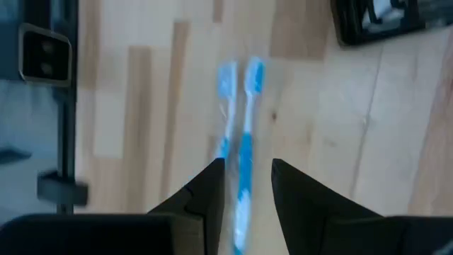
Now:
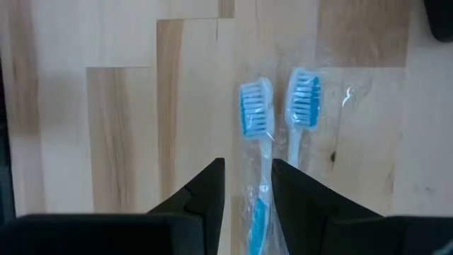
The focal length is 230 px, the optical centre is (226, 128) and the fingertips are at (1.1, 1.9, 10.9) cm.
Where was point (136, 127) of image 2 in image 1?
[155, 88]
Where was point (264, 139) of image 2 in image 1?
[230, 101]
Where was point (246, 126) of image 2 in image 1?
[221, 92]
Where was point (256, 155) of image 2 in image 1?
[225, 111]
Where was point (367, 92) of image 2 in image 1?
[299, 75]
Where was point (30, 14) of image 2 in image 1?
[99, 10]
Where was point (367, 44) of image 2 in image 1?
[300, 46]
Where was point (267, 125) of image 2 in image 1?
[232, 93]
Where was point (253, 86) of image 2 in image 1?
[226, 68]
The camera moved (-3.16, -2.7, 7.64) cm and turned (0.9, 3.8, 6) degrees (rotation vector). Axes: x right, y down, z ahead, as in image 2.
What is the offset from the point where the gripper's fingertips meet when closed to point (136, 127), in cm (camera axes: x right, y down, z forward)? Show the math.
In image 1: (155, 88)
Lens distortion: small
Corrected for the turn = (155, 88) rotated by (-0.9, -3.8, -6) degrees = (134, 99)
Parallax in y = 99 - 127 = -28 px
Pixels from centre = 99 - 128 = -29 px
Depth = (focal length × move down - pixels from centre × move ahead) / parallax = (230 × (-2.7) - (-29) × 7.64) / (-28) = (-621 - (-221.56)) / (-28) = -399.44 / (-28) = 14.3 cm
Right of the camera = (x - centre x) × depth / focal length = (136 - 226) × 14.3 / 230 = -5.6 cm
Down from the camera = (y - centre y) × depth / focal length = (127 - 128) × 14.3 / 230 = -0.1 cm
From the fingertips = (right, down, depth) - fingertips = (-5.6, -0.1, 14.3) - (1.1, 1.9, 10.9) = (-6.7, -2.0, 3.4) cm
Would closing now pinch that exact spot? no
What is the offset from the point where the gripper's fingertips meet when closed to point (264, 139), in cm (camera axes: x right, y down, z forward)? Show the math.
In image 1: (230, 101)
Lens distortion: small
Corrected for the turn = (230, 101) rotated by (-0.9, -3.8, -6) degrees = (212, 105)
Parallax in x = 212 - 264 = -52 px
Pixels from centre = 212 - 226 = -14 px
Depth = (focal length × move right - pixels from centre × move ahead) / parallax = (230 × (-3.16) - (-14) × 7.64) / (-52) = (-726.8 - (-106.96)) / (-52) = -619.84 / (-52) = 11.9 cm
Right of the camera = (x - centre x) × depth / focal length = (264 - 226) × 11.9 / 230 = 2.0 cm
Down from the camera = (y - centre y) × depth / focal length = (139 - 128) × 11.9 / 230 = 0.6 cm
From the fingertips = (right, down, depth) - fingertips = (2.0, 0.6, 11.9) - (1.1, 1.9, 10.9) = (0.9, -1.3, 1.0) cm
Would closing now pinch that exact spot? maybe
